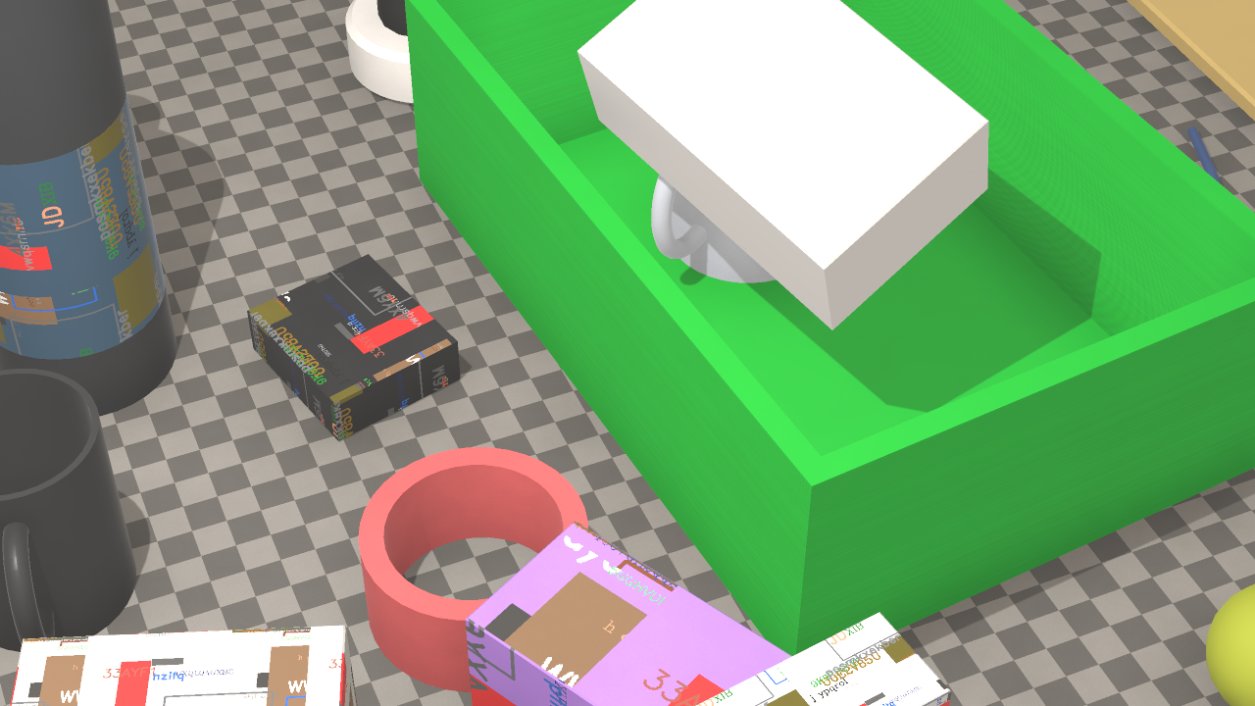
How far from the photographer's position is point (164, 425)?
99.5 cm

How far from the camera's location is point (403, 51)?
1154mm

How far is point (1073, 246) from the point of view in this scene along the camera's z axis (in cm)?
103.9

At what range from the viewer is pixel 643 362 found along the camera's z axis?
0.921 m

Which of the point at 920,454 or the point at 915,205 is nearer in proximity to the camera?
the point at 920,454

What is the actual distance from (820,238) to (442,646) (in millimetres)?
233

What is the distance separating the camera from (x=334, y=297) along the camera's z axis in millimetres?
1020

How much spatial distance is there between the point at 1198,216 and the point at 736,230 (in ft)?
0.683

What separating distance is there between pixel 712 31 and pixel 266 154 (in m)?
0.316

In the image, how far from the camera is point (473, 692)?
0.833 metres

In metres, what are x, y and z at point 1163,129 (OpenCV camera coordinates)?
(0.298, -0.124, 1.162)

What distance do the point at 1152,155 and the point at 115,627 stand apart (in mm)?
511

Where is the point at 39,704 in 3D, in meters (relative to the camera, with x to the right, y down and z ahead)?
(-0.221, 0.132, 0.787)

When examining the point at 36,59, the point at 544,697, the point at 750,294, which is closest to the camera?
the point at 544,697

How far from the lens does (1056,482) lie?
0.895m

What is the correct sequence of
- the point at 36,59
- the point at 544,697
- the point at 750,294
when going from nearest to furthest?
the point at 544,697, the point at 36,59, the point at 750,294

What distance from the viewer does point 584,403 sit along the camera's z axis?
1.006 metres

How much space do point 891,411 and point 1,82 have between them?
43.2 cm

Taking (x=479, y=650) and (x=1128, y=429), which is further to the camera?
(x=1128, y=429)

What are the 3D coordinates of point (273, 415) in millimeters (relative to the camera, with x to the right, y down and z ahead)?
(-170, 30, 1000)

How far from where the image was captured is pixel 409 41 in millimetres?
1063

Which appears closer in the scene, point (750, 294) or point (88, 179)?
point (88, 179)

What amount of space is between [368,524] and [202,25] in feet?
1.504
